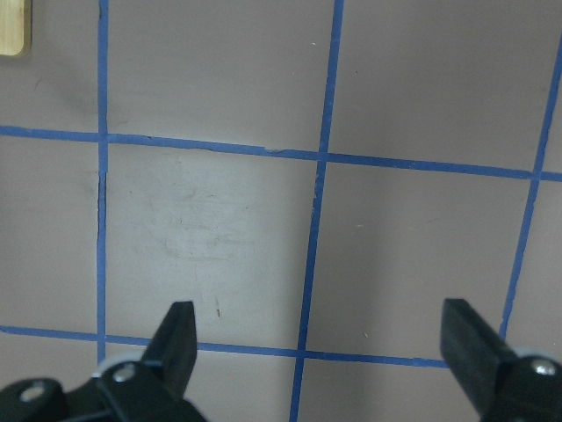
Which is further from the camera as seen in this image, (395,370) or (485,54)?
(395,370)

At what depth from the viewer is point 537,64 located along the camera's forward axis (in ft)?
1.418

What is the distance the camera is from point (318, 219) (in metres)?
0.463

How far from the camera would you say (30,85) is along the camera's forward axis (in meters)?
0.432

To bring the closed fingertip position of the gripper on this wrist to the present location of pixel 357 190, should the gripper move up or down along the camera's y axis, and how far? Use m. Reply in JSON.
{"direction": "up", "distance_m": 0.060}

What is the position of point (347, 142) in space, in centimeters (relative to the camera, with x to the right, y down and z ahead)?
(6.4, -7.2, 44.6)

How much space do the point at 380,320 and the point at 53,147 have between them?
41.8 cm

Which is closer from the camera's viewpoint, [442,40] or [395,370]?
[442,40]

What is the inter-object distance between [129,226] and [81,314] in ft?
0.409

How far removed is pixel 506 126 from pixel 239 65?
294 millimetres

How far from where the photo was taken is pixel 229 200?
1.502 feet

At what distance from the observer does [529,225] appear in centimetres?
46.6

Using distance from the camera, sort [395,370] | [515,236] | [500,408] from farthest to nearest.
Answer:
[395,370] > [515,236] > [500,408]

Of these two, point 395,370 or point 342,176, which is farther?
point 395,370

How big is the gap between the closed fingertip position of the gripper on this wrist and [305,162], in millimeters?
305

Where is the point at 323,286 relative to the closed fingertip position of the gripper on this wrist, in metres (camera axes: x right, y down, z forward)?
(0.030, 0.050, 0.319)

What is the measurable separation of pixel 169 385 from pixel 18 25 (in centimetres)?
45.4

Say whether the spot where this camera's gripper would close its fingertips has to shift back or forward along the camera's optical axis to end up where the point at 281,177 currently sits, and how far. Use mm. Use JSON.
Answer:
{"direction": "forward", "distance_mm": 294}

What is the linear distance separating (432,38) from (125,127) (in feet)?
1.108

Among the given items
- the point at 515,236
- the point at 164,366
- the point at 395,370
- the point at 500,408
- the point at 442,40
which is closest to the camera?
the point at 500,408

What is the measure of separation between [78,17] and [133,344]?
1.203 ft

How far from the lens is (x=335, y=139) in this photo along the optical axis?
0.446m

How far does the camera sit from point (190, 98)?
43.6 centimetres

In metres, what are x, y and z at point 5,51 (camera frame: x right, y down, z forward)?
(-0.290, -0.162, 0.419)

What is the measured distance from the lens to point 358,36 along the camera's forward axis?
0.425 meters

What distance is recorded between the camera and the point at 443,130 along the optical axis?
445mm

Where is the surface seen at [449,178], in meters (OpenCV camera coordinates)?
(0.178, -0.035, 0.455)
